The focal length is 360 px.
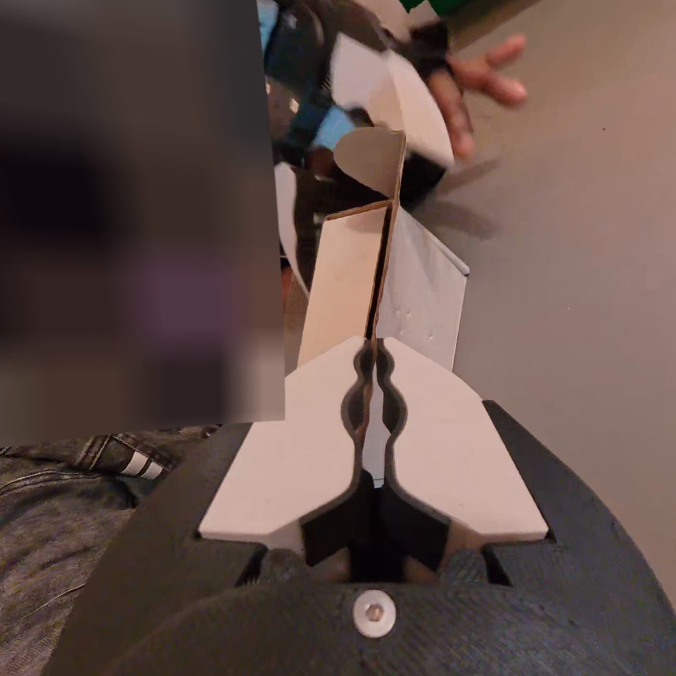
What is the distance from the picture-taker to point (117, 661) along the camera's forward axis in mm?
48

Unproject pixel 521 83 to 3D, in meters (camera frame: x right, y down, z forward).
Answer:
(0.143, -0.191, 0.275)

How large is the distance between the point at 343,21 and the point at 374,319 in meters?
0.145

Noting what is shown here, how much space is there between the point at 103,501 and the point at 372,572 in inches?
10.26

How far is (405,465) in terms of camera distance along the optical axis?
0.243ft

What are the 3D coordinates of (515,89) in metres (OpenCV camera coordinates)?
(0.109, -0.146, 0.217)

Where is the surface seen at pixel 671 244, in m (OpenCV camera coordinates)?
(0.185, -0.051, 0.183)

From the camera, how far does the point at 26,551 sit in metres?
0.300

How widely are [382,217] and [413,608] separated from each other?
0.181 m

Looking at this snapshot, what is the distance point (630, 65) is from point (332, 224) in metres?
0.213

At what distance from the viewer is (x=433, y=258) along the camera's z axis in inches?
9.14

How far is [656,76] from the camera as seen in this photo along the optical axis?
0.686 ft

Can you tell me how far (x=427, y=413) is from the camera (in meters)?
0.088

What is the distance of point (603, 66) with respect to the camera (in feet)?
0.766

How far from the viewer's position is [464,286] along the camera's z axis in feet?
0.881

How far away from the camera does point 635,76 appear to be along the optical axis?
0.218 meters
